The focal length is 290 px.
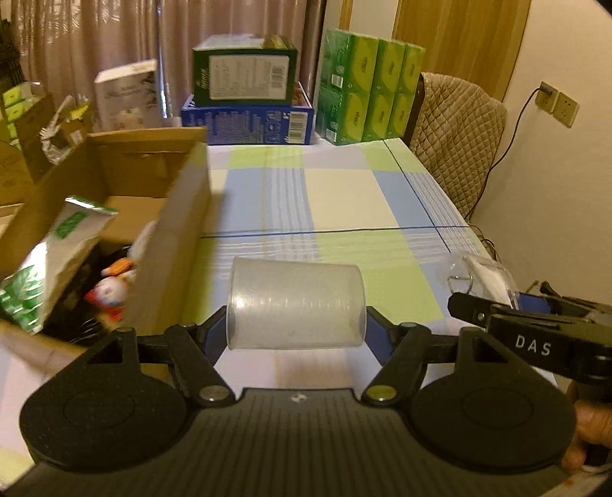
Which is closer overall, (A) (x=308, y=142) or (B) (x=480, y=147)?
(A) (x=308, y=142)

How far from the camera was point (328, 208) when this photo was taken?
0.470 metres

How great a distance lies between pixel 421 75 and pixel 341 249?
1.951 feet

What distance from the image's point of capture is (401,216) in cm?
47.6

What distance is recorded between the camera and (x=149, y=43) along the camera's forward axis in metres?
1.041

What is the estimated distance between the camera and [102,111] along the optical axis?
44.7 cm

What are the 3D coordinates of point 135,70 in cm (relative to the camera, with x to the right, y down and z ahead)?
(-33.2, -35.1, 43.4)

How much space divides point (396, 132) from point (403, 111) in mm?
62

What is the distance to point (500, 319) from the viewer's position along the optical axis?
13.4cm

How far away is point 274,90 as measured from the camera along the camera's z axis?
50.7cm

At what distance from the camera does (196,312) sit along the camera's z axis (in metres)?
0.312

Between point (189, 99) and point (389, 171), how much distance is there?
1.506 ft

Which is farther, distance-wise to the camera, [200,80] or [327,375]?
[200,80]

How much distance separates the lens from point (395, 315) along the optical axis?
0.336 metres

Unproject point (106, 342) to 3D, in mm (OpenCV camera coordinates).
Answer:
(-64, 34, 76)

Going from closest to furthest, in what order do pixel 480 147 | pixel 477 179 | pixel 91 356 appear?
pixel 91 356
pixel 480 147
pixel 477 179

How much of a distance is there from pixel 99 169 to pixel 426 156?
0.848 m

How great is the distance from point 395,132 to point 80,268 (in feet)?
2.443

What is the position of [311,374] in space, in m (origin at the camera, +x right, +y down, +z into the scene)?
(0.013, 0.138, 0.277)

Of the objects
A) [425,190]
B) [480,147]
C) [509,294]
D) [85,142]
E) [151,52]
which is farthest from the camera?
[151,52]

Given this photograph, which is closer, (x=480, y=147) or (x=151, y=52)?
(x=480, y=147)

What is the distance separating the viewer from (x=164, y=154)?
380 millimetres

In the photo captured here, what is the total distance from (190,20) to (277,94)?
1109 millimetres
